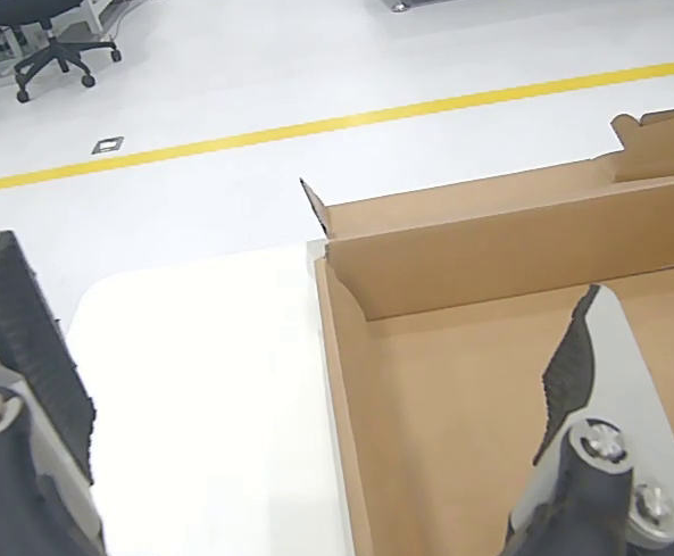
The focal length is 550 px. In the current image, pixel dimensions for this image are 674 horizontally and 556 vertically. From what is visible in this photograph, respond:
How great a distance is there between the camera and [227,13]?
3212mm

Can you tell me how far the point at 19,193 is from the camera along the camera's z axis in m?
2.00

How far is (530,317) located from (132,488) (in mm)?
289

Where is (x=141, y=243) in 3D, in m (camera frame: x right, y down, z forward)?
(-0.620, -0.108, 1.685)

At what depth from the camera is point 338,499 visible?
32.1cm

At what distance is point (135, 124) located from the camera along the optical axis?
7.565ft

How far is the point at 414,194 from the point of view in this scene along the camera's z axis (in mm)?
627

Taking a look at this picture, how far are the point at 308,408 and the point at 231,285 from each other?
144mm

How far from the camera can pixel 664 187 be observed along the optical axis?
38.2cm

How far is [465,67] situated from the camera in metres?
2.26

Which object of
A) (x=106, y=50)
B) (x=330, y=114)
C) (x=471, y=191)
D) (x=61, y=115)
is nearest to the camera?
(x=471, y=191)

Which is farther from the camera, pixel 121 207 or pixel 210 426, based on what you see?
pixel 121 207

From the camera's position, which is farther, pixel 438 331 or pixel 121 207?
pixel 121 207

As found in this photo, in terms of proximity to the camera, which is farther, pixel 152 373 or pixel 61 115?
pixel 61 115

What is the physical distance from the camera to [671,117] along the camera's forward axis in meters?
0.49

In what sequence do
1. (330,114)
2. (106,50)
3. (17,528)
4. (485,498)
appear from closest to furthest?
(17,528)
(485,498)
(330,114)
(106,50)

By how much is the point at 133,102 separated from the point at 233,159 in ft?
2.81

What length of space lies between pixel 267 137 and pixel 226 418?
5.958 ft

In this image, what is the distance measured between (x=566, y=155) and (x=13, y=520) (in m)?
1.89

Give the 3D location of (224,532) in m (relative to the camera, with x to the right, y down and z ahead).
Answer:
(-0.065, 0.147, 0.312)

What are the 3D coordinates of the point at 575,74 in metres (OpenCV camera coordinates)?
(0.915, -0.779, 2.097)

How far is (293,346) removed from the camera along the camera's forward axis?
0.41 metres

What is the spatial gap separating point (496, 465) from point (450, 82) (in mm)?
2103
